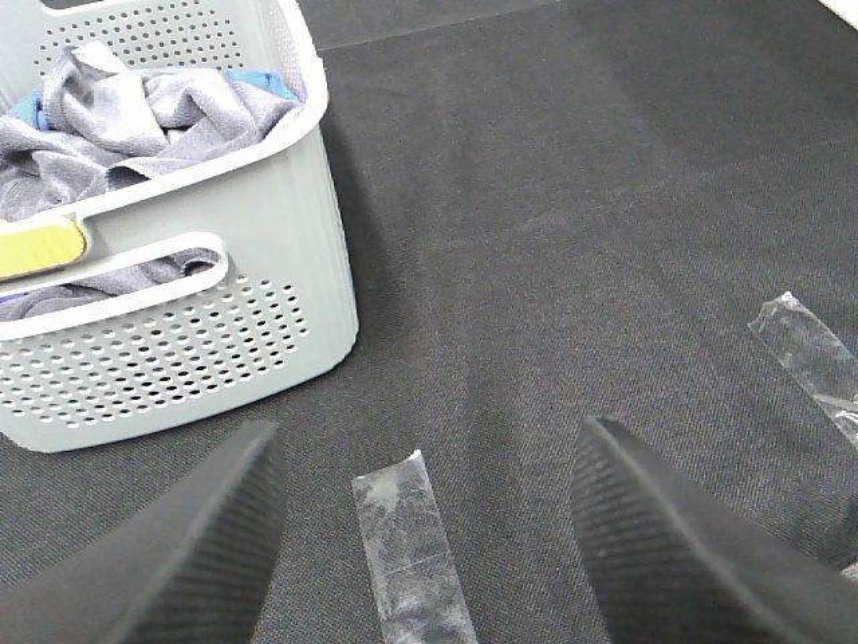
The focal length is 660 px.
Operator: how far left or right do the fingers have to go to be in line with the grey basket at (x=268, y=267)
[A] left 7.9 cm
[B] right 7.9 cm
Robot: [A] left 7.9 cm
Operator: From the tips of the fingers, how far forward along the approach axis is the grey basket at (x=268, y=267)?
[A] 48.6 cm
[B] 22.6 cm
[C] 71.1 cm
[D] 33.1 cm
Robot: [B] 22.6 cm
